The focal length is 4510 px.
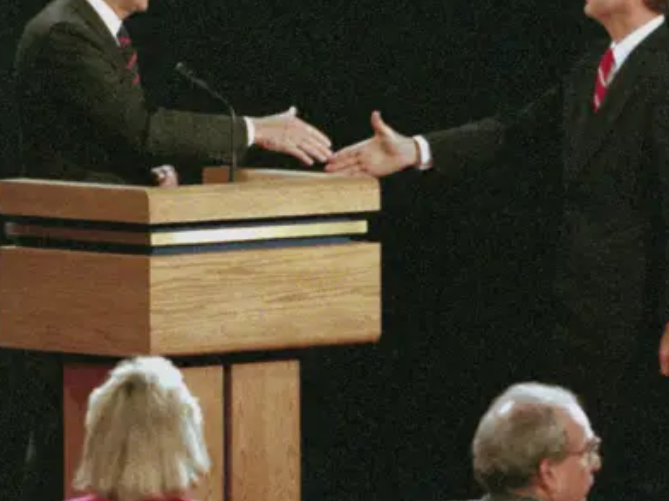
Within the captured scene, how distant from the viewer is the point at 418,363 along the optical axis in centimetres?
1164

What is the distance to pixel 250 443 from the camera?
29.1 ft

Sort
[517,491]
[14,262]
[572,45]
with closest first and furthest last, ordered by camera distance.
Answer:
[517,491], [14,262], [572,45]

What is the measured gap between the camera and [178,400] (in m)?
6.94

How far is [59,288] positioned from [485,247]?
3.05 metres

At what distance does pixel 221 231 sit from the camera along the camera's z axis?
861 cm

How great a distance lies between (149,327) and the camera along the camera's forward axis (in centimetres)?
835

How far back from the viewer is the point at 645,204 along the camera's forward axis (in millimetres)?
10240

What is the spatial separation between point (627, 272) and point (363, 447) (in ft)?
5.77

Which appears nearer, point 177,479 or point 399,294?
point 177,479

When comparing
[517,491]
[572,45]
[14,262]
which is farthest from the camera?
[572,45]

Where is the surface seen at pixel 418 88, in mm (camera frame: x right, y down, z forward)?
(211, -409, 11362)

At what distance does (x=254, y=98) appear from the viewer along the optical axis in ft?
37.5

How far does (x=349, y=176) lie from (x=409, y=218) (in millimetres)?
2582

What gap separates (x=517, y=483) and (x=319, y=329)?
2.13 metres

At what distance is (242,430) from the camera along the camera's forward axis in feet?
29.0

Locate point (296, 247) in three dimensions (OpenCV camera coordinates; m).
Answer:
(-0.07, -0.01, 8.80)

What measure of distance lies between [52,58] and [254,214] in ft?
3.03

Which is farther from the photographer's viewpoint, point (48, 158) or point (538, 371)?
point (538, 371)

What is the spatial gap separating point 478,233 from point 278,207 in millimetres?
2862

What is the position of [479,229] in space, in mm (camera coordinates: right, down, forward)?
(373, -53, 11566)

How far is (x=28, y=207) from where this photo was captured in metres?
8.81

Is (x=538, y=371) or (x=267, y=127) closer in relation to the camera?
(x=267, y=127)
